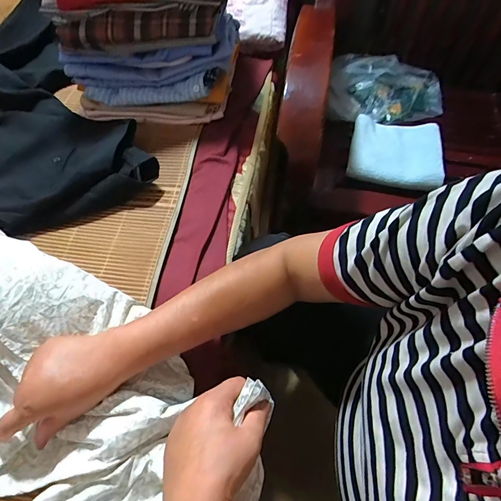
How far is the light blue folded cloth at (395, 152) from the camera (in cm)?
72.6
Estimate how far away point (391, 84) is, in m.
0.801
